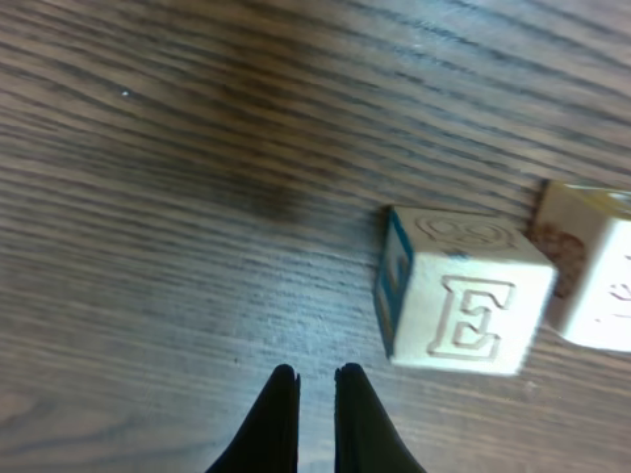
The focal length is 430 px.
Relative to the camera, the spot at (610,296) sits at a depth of 3.5 inches.
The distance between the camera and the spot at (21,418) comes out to 5.7 inches.
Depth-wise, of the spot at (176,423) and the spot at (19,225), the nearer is the spot at (19,225).
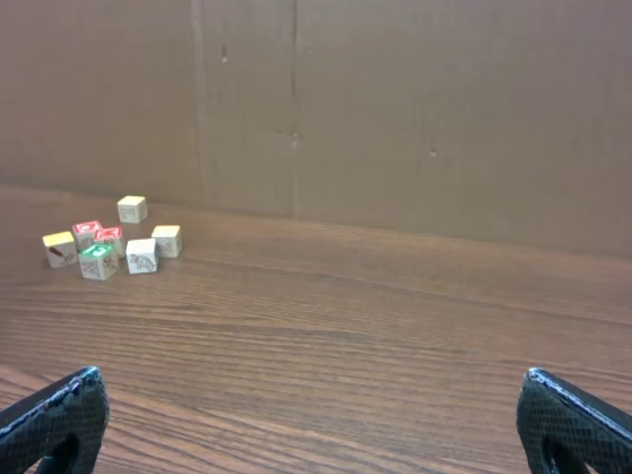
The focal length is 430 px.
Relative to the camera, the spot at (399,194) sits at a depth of 23.7 inches.
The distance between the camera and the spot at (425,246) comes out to 22.8 inches.
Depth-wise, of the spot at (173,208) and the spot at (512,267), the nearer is the spot at (512,267).
